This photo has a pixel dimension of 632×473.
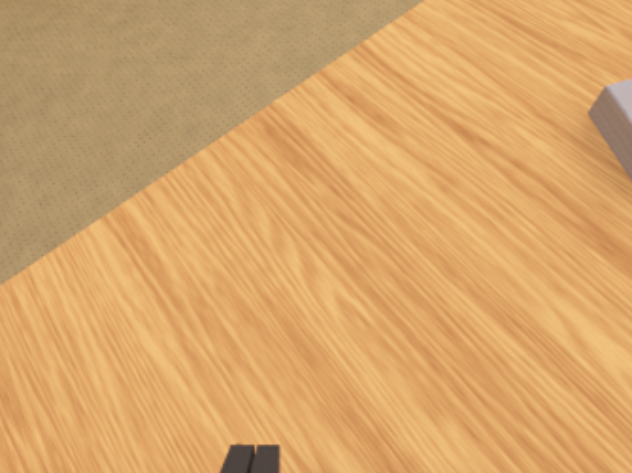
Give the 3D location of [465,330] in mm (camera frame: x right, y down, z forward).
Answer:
(61, 40, 172)

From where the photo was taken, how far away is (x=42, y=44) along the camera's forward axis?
4.525 ft

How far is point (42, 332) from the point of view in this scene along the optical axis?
193mm

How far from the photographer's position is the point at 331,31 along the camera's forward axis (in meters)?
1.25

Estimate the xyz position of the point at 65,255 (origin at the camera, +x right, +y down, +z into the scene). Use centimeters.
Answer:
(-12.7, 1.1, 21.1)

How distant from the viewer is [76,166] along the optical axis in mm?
1127

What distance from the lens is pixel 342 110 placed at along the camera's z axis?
9.22 inches

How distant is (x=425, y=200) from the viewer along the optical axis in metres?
0.20

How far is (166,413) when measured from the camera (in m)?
0.17

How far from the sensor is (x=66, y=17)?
4.676 feet

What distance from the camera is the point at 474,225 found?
19.4 cm
